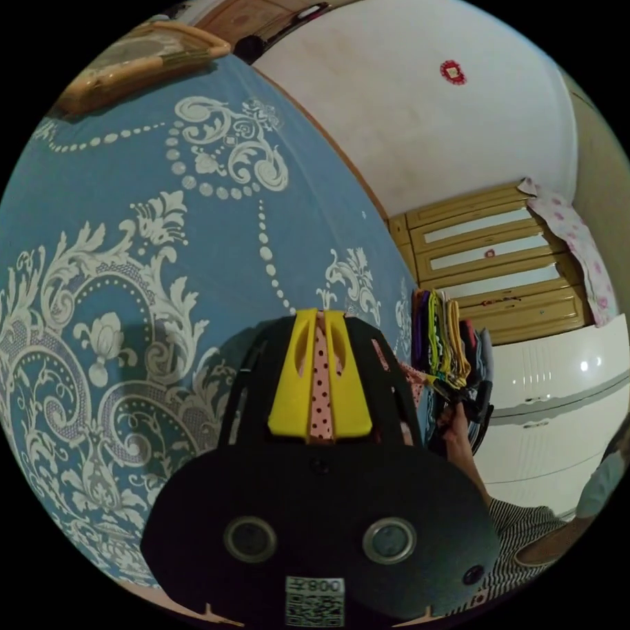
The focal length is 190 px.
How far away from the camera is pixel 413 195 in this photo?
2107 mm

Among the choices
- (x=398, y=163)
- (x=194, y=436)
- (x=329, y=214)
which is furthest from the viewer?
(x=398, y=163)

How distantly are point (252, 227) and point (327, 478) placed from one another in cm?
28.8

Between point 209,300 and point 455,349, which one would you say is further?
point 455,349

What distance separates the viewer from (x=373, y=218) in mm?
632

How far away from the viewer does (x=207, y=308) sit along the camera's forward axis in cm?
19.7

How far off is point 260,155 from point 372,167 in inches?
92.13

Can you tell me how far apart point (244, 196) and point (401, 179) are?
2.563m

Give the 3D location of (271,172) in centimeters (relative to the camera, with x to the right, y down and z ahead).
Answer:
(-8.0, -25.8, 29.3)

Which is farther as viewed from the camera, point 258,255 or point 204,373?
point 258,255

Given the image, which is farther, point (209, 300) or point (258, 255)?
point (258, 255)

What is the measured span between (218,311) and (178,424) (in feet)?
0.430

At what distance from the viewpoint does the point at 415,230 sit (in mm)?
2196

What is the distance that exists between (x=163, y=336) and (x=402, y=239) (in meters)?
2.716

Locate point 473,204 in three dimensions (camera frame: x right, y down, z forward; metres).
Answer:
(1.970, -1.403, 1.680)

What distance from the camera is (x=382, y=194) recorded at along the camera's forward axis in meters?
2.241

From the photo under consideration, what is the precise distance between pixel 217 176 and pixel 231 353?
24.3 cm

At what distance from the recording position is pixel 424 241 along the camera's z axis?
6.806 ft

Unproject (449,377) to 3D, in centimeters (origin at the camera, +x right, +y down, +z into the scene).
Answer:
(60.8, 28.0, 72.0)

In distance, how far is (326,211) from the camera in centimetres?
40.5

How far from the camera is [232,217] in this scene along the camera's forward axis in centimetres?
23.2

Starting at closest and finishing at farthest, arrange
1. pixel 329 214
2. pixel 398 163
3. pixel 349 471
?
pixel 349 471
pixel 329 214
pixel 398 163

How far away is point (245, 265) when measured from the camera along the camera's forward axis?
242mm
